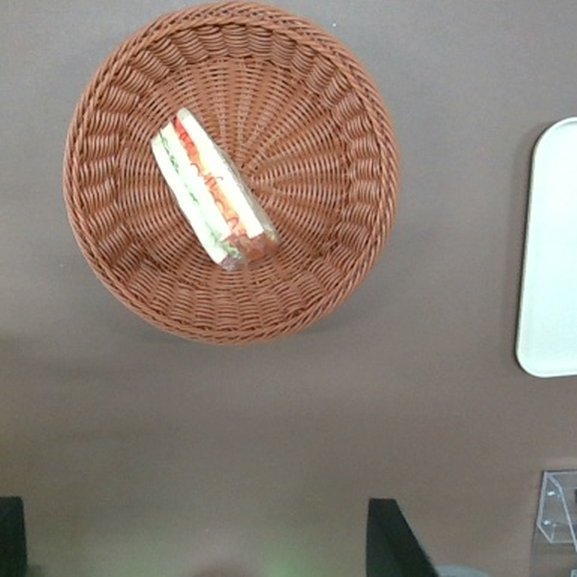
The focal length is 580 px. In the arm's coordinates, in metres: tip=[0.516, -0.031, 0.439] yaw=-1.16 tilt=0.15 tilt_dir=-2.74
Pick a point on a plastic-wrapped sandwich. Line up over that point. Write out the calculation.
Plastic-wrapped sandwich: pixel (234, 231)
Spot straight below the gripper: (226, 266)
Offset right in the image ≈ 0.007 m
Offset up in the image ≈ 0.028 m
Image right, in the arm's axes = (cos(yaw), sin(yaw)) = (cos(-1.16), sin(-1.16)) = (0.399, -0.917)
Image up, in the arm's axes = (-sin(yaw), cos(yaw)) = (0.917, 0.399)
Move = offset right · image right + offset up · image up = 0.007 · (0.399, -0.917) + 0.028 · (0.917, 0.399) = (0.028, 0.005) m
Target = tip + move = (0.516, -0.031) + (0.028, 0.005) = (0.544, -0.026) m
Distance to move = √(0.028² + 0.005²) = 0.028 m
Lined up before the move (within 0.02 m)? 0.028 ≥ 0.02, so no
